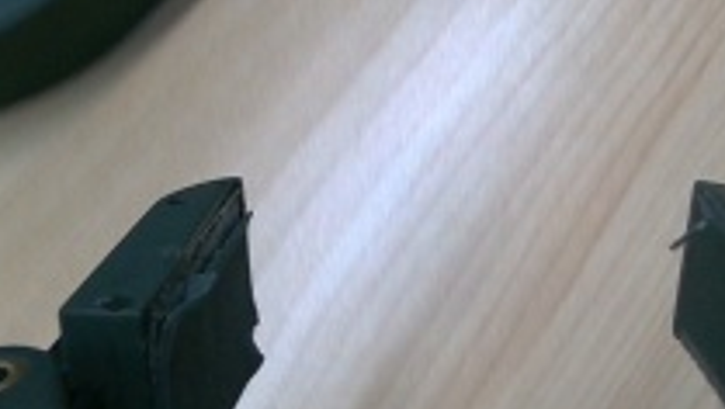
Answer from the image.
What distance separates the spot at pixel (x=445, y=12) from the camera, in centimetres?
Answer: 20.6 centimetres.
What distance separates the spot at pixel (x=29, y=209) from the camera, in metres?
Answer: 0.195 metres.
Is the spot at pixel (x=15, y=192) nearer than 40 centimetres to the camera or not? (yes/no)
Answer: Yes.
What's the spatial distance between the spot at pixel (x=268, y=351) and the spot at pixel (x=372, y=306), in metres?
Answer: 0.027 metres.
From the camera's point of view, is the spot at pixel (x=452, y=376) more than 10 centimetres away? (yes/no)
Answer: Yes.
